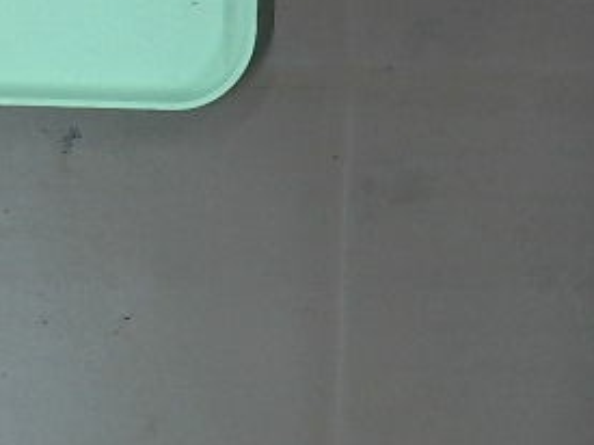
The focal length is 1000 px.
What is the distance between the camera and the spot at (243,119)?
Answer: 44.5 cm
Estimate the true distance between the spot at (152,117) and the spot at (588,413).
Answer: 23.9 cm
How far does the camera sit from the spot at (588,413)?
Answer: 46.0 cm
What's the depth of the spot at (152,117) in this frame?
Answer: 44.5 cm
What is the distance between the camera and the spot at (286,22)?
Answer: 44.2 cm
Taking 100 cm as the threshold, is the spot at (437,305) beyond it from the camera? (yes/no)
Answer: No
